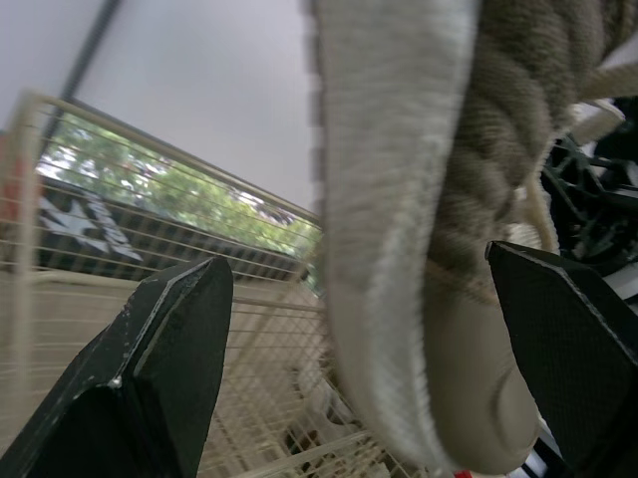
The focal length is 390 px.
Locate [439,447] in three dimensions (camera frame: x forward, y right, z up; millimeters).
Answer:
(93, 28, -51)

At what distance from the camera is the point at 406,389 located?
0.090m

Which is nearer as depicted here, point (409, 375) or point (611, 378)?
point (611, 378)

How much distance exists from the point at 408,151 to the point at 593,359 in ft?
0.163

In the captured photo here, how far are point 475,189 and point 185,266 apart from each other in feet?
0.222

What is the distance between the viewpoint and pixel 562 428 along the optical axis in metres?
0.072

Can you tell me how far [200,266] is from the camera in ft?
0.278

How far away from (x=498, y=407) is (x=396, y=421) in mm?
31

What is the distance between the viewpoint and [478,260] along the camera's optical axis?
96 mm

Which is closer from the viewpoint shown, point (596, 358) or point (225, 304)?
point (596, 358)

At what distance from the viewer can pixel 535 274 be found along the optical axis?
81mm

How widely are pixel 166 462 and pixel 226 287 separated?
0.041m

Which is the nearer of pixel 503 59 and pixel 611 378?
pixel 611 378

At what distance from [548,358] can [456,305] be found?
2.4cm

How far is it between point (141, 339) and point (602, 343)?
73 mm

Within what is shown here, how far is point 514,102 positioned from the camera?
8.7 cm

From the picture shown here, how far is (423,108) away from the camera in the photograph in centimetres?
7.9

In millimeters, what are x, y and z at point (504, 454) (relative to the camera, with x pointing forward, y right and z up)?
(105, 50, -60)

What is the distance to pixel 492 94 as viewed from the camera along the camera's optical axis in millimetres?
86

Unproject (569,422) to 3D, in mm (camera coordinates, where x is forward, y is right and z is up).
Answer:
(70, 45, -34)

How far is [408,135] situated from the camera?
0.080 metres
